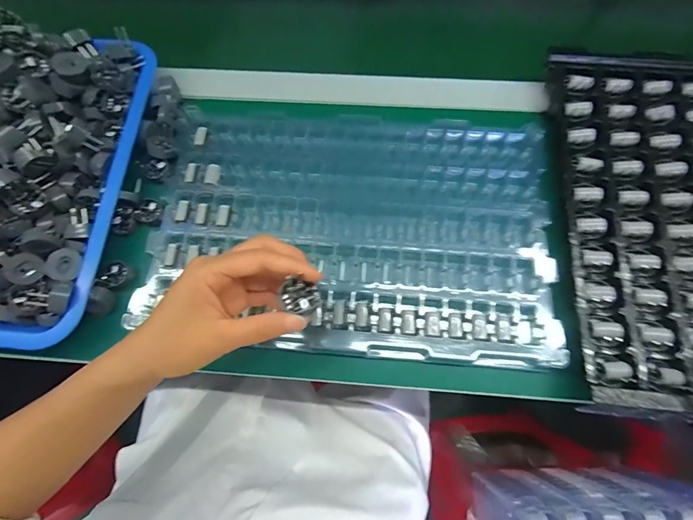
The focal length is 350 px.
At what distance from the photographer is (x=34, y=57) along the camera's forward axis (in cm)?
34.8

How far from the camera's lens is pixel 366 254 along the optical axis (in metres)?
0.315

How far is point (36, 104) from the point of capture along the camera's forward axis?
0.333 metres

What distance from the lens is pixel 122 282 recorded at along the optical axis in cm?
33.1

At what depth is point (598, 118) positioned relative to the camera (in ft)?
1.132

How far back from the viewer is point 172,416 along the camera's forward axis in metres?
0.409

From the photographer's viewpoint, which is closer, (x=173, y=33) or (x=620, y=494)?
(x=620, y=494)

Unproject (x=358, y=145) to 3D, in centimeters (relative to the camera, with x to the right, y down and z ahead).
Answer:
(1.2, -11.8, 35.4)

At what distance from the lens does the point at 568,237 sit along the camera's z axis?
1.022 feet

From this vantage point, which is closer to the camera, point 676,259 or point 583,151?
point 676,259

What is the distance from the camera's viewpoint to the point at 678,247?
308 millimetres

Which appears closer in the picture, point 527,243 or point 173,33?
point 527,243

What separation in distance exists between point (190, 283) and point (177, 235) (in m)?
0.126

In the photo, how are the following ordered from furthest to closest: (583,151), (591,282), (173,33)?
1. (173,33)
2. (583,151)
3. (591,282)

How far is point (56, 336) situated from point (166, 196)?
0.152 m

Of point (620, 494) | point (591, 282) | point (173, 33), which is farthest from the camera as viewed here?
point (173, 33)

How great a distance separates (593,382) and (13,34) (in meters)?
0.612

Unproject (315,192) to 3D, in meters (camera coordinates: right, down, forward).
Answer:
(-0.030, -0.067, 0.343)

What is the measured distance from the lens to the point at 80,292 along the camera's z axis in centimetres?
30.0

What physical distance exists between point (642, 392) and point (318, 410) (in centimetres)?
34.4

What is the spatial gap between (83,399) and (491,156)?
39.4 centimetres

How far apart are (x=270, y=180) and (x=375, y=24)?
1.492 feet

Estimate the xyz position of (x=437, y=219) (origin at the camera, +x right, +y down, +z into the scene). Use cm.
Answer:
(8.7, -3.8, 32.9)
